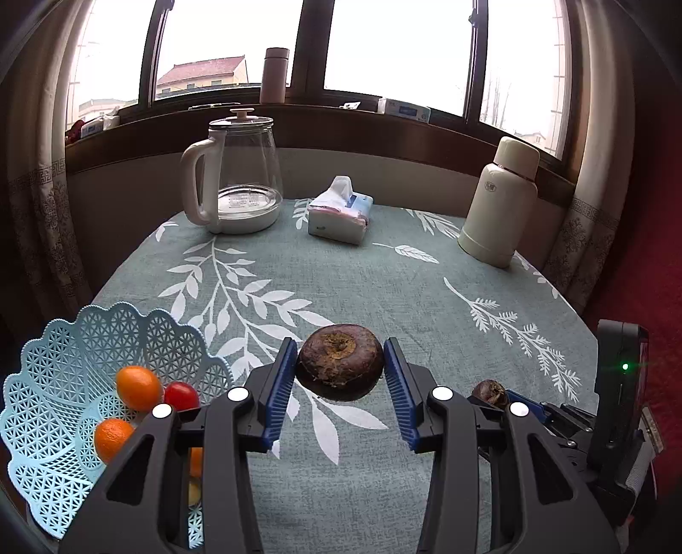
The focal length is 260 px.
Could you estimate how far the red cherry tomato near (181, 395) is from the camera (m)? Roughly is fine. The estimated depth of the red cherry tomato near (181, 395) from the camera is 0.15 metres.
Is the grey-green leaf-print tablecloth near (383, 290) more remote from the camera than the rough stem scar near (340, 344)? Yes
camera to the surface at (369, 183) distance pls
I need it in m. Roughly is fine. Looking through the camera, the surface at (369, 183) is about 0.67 metres away.
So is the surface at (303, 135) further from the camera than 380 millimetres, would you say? Yes
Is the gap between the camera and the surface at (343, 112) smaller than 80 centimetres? Yes
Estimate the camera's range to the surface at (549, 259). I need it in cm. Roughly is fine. The camera sees the surface at (549, 259) at a depth of 86 centimetres.
